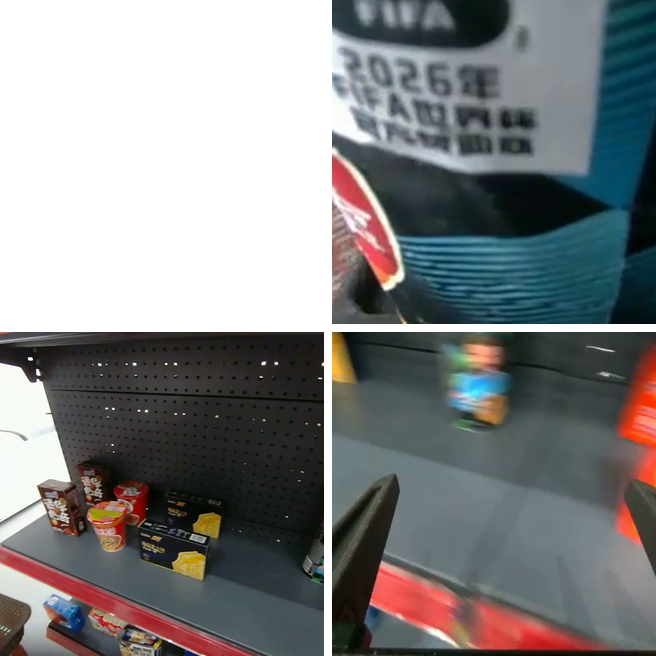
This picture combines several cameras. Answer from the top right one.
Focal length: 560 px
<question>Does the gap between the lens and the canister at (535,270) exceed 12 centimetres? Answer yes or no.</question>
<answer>No</answer>
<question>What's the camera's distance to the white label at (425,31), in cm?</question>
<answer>Roughly 3.9 centimetres.</answer>
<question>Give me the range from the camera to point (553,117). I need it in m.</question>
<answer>It's 0.042 metres away.</answer>
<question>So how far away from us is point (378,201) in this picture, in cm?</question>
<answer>It's roughly 5.3 centimetres from the lens.</answer>
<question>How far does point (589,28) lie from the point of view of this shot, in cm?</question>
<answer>Close to 3.8 centimetres.</answer>
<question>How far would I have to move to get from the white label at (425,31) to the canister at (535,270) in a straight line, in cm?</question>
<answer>Straight line: 2.6 centimetres.</answer>
